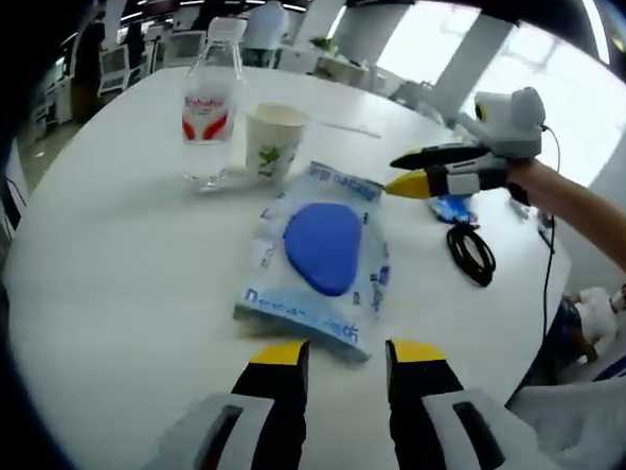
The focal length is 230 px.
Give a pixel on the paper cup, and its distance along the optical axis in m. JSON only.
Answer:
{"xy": [272, 140], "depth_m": 0.208}

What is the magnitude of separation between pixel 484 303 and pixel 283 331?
10.74 inches

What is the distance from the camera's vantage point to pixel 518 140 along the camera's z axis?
12.9cm

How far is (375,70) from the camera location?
3.647ft

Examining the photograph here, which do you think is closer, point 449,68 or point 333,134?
point 333,134

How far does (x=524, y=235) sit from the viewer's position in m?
0.497

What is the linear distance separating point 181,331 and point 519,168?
0.331 m

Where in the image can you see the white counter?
(106, 273)

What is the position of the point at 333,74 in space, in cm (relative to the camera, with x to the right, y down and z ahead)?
(25.3, -276.3, 314.9)

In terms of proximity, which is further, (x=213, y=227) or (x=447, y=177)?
(x=213, y=227)

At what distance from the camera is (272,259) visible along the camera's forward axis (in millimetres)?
186

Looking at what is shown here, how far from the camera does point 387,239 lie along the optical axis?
257mm

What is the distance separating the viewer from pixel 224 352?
0.440 feet

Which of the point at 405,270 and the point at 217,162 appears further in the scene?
the point at 405,270

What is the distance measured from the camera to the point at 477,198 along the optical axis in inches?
19.01

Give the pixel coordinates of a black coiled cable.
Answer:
(469, 251)

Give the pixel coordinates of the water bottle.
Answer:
[211, 109]

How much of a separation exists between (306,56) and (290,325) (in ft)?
10.301

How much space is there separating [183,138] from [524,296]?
23.04 inches

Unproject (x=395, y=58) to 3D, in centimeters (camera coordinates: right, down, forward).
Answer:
(132.4, -316.1, 287.4)

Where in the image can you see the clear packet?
(318, 257)

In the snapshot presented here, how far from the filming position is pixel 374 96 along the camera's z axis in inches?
36.64
